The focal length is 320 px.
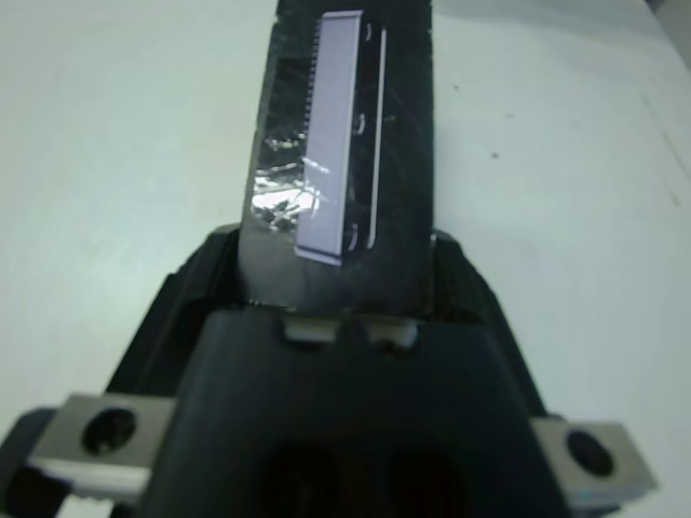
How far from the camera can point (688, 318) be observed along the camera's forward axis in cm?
22.4

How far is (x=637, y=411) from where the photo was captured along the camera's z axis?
0.199 metres

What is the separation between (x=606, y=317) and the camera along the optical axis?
0.729 ft
